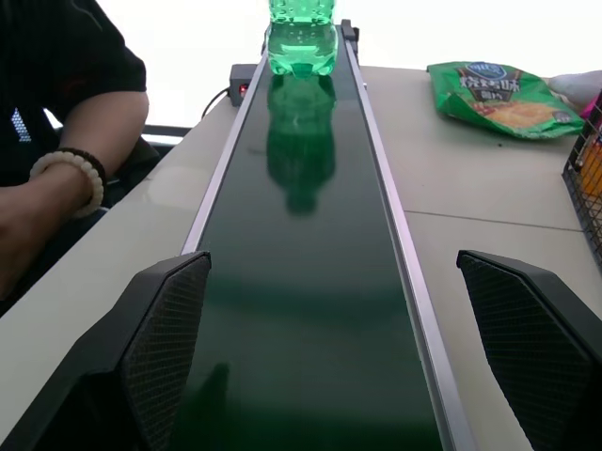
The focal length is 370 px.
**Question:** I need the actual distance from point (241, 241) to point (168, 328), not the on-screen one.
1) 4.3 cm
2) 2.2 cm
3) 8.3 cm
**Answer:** 3) 8.3 cm

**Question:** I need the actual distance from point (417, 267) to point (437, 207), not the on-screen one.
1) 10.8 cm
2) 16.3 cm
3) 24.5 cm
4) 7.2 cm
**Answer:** 2) 16.3 cm

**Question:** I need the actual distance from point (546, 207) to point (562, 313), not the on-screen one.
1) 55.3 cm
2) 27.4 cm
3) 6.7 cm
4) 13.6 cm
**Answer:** 2) 27.4 cm

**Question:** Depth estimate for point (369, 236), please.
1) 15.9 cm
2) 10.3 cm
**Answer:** 1) 15.9 cm

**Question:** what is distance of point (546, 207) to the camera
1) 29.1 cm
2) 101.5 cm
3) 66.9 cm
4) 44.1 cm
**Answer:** 1) 29.1 cm

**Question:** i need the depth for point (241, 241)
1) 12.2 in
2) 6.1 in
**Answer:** 2) 6.1 in

